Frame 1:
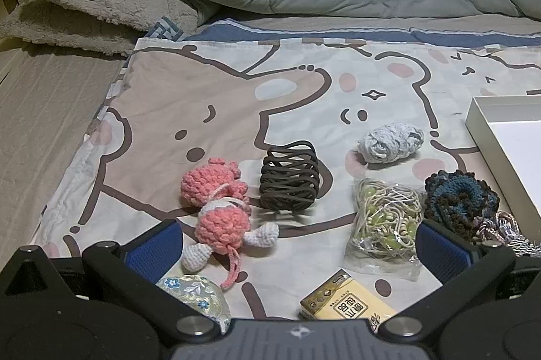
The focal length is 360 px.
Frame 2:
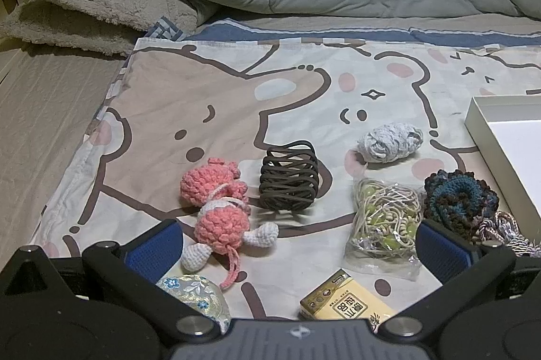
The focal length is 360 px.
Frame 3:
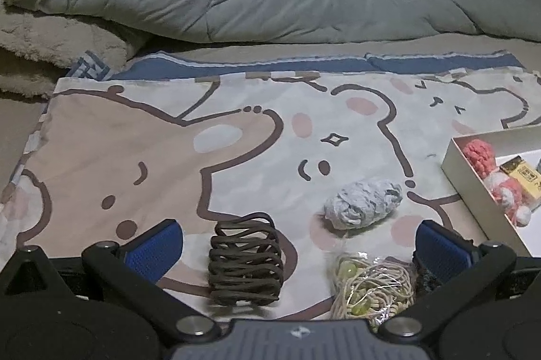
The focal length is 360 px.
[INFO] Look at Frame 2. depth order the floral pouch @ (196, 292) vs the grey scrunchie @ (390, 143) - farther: The grey scrunchie.
